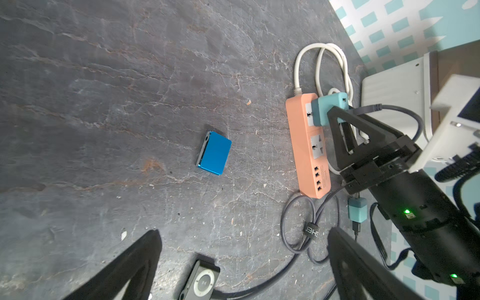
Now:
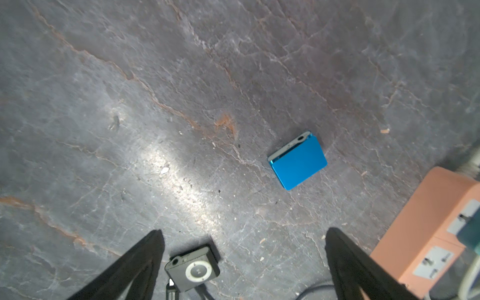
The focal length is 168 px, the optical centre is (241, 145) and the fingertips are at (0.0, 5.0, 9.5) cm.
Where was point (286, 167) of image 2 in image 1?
[210, 161]
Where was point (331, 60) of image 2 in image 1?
[192, 84]
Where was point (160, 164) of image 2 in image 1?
[117, 234]
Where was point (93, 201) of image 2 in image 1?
out of view
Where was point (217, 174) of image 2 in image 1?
[169, 203]
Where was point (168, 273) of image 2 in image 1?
out of view
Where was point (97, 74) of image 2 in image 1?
[3, 207]
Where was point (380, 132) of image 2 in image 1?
[247, 104]
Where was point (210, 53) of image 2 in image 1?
[106, 126]
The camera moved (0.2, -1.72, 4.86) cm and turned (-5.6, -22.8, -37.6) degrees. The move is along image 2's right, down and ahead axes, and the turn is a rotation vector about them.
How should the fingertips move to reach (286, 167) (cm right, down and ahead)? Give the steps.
Same point in image 1: (210, 161)
Lens distortion: small
Corrected for the turn = (210, 161) rotated by (5.6, 22.8, 37.6) degrees = (275, 145)
Disparity in y = 145 - 167 = -22 px
Pixels from centre = 145 - 145 = 0 px
Depth = (focal length × move down - pixels from centre × move ahead) / disparity = (168 × (-1.72) - 0 × 4.86) / (-22) = (-288.96 - 0) / (-22) = -288.96 / (-22) = 13.1 cm
Right of the camera = (x - centre x) × depth / focal length = (286 - 241) × 13.1 / 168 = 3.5 cm
Down from the camera = (y - centre y) × depth / focal length = (167 - 145) × 13.1 / 168 = 1.7 cm
Offset = (right, down, depth) - fingertips = (3.5, 1.7, 13.1) - (0.0, 5.0, 9.5) = (3.5, -3.3, 3.6) cm
Between the fingers? no
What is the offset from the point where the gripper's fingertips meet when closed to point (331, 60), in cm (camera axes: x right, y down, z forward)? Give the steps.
Same point in image 1: (192, 84)
Lens distortion: small, but non-square pixels can throw off triangulation
Depth ≈ 12.2 cm
Right of the camera ≈ 6.5 cm
Down from the camera ≈ -5.8 cm
Offset = (right, down, depth) - fingertips = (6.5, -5.8, 12.2) - (0.0, 5.0, 9.5) = (6.5, -10.8, 2.7) cm
Between the fingers? no
